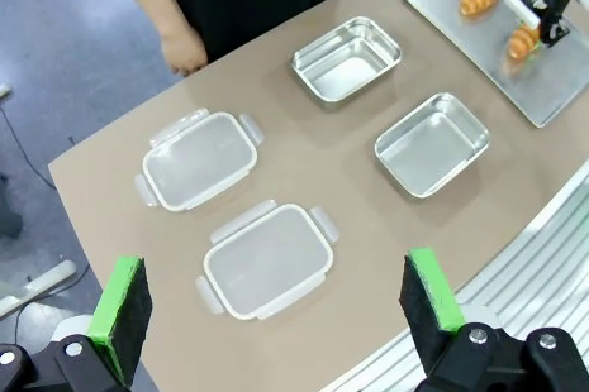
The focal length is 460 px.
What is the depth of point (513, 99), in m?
0.807
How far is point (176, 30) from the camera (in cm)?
82.5
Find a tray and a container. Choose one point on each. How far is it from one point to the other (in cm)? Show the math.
Tray: at (556, 73), depth ≈ 83.1 cm
Container: at (204, 154), depth ≈ 79.1 cm
Offset across the image ≈ 72.8 cm
Depth offset = 83.1 - 79.1 = 4.0 cm
Total distance = sqrt(offset across the image^2 + depth offset^2) = sqrt(72.8^2 + 4.0^2) = 72.9 cm
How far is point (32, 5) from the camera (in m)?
2.264
